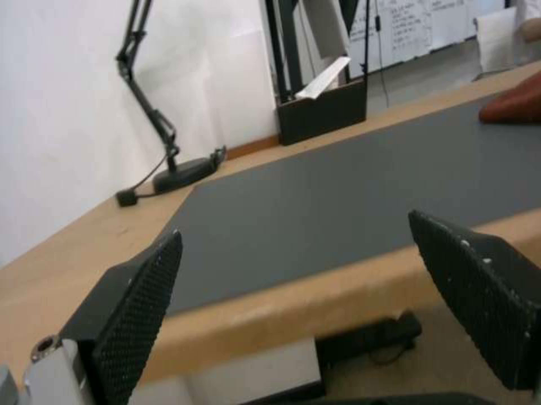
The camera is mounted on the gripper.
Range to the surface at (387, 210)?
Roughly 26.2 centimeters.
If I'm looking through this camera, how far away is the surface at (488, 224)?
Roughly 20.5 centimeters.
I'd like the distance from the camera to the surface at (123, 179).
Roughly 83.1 centimeters.
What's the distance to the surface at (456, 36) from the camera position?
Roughly 258.9 centimeters.
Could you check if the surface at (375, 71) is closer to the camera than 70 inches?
No.
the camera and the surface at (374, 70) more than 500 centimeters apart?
No.
